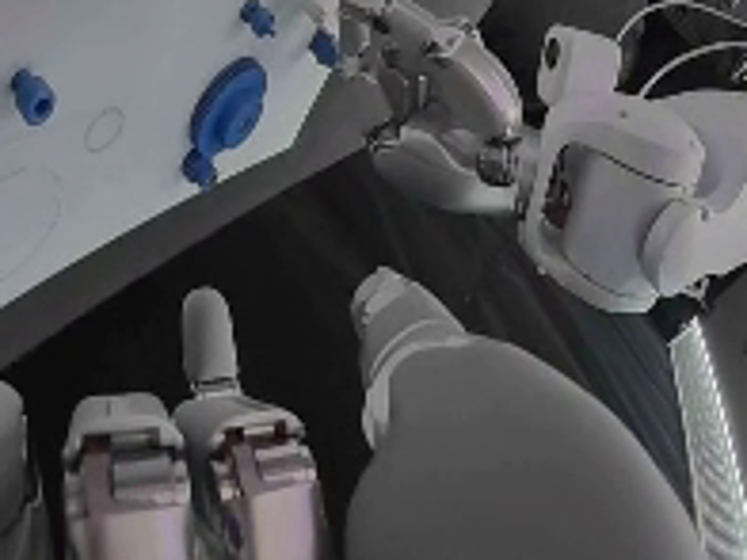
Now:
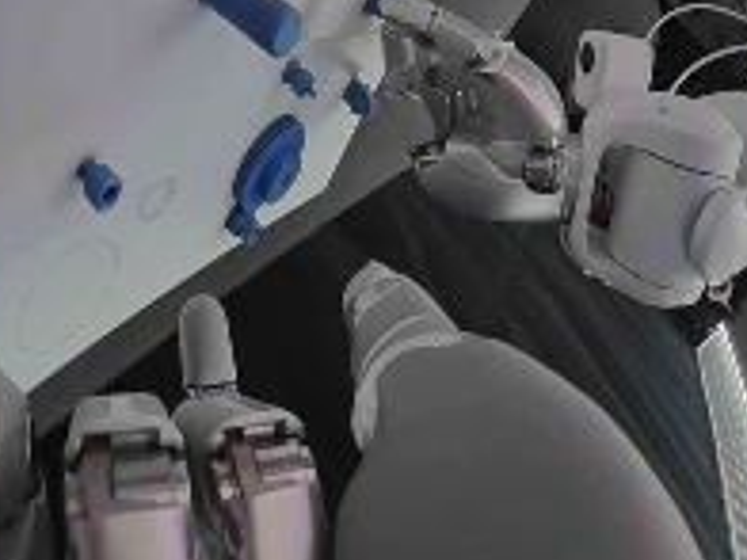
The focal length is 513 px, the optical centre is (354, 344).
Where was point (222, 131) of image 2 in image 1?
[175, 64]
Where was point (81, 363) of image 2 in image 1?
[27, 304]
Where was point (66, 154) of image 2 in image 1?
[2, 65]
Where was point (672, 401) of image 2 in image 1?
[645, 393]
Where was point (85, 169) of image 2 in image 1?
[19, 81]
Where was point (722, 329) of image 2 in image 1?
[695, 325]
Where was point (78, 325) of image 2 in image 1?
[21, 261]
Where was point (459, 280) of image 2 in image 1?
[432, 257]
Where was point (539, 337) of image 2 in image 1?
[512, 319]
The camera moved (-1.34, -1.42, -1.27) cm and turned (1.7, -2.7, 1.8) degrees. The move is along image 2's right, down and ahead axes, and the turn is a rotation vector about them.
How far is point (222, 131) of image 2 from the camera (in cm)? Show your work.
Match in image 1: (175, 64)
Lens distortion: too large to triangulate
Depth ≈ 26.1 cm
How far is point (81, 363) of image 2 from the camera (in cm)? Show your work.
Match in image 1: (27, 304)
Lens distortion: too large to triangulate
Depth ≈ 29.6 cm
